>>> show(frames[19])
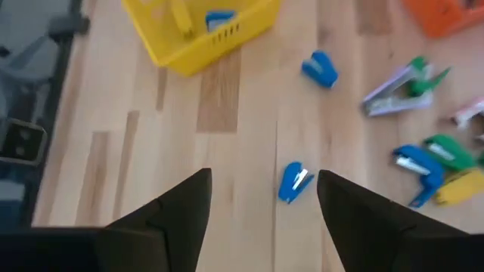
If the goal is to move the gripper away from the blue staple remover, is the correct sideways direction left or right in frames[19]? left
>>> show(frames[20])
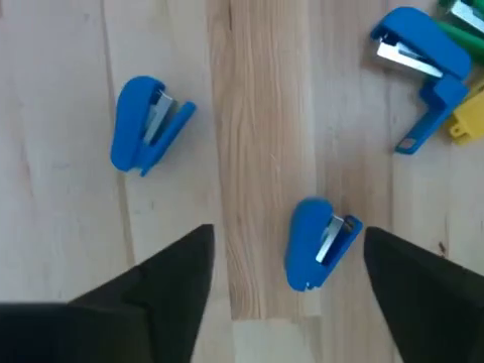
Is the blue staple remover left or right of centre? right
